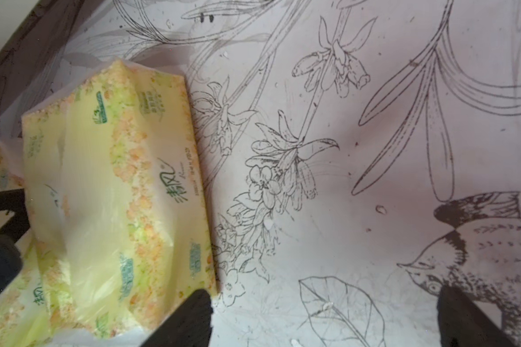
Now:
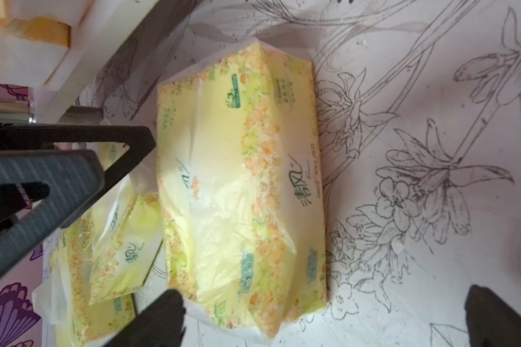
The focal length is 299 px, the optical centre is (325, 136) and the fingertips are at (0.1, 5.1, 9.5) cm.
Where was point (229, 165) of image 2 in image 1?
[99, 177]
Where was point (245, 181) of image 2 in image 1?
[116, 189]
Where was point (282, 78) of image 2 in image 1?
[149, 91]
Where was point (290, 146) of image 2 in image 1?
[160, 151]
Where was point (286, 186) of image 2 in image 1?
[158, 186]
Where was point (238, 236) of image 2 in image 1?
[116, 245]
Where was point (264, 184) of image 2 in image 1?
[136, 188]
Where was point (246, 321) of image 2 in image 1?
[128, 323]
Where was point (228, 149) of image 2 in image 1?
[97, 162]
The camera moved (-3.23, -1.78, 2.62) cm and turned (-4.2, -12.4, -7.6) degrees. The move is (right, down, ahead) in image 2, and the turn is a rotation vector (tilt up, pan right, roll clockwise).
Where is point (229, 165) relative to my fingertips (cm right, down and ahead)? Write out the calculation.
In image 1: (99, 177)
Lens distortion: small
Without the rotation = (99, 177) rotated by (4.2, 12.4, 7.6) degrees = (187, 129)
Disparity in x = 187 - 229 = -42 px
Pixels from centre = 187 - 325 = -138 px
Depth = (focal length × move right - pixels from centre × move ahead) / disparity = (299 × (-3.23) - (-138) × 2.62) / (-42) = (-965.77 - (-361.56)) / (-42) = -604.21 / (-42) = 14.4 cm
Right of the camera = (x - centre x) × depth / focal length = (229 - 325) × 14.4 / 299 = -4.6 cm
Down from the camera = (y - centre y) × depth / focal length = (165 - 136) × 14.4 / 299 = 1.4 cm
Offset = (right, down, depth) - fingertips = (-4.6, 1.4, 14.4) - (0.1, 5.1, 9.5) = (-4.7, -3.7, 4.9) cm
Would closing now pinch that exact spot? no
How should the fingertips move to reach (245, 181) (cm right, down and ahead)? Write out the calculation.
In image 1: (116, 189)
Lens distortion: small
Without the rotation = (116, 189) rotated by (4.2, 12.4, 7.6) degrees = (199, 141)
Disparity in x = 199 - 245 = -46 px
Pixels from centre = 199 - 325 = -126 px
Depth = (focal length × move right - pixels from centre × move ahead) / disparity = (299 × (-3.23) - (-126) × 2.62) / (-46) = (-965.77 - (-330.12)) / (-46) = -635.65 / (-46) = 13.8 cm
Right of the camera ≈ -3.7 cm
Down from the camera ≈ 1.9 cm
Offset = (right, down, depth) - fingertips = (-3.7, 1.9, 13.8) - (0.1, 5.1, 9.5) = (-3.8, -3.2, 4.3) cm
Would closing now pinch that exact spot? no
